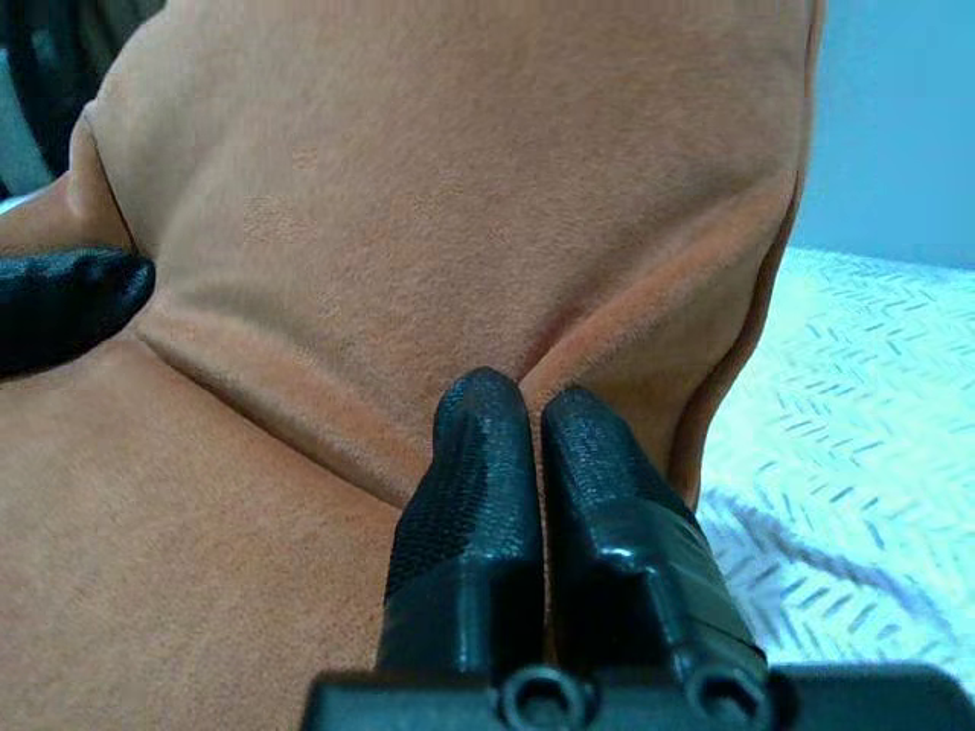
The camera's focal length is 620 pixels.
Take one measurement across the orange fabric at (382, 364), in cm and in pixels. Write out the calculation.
Physical size ≈ 15.8 cm
Opposite edges: (69, 364), (741, 364)
Size in the image = 741 − 69 = 672 px
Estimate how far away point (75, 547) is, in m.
0.12
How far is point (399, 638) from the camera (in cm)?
6.4
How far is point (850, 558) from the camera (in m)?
0.41
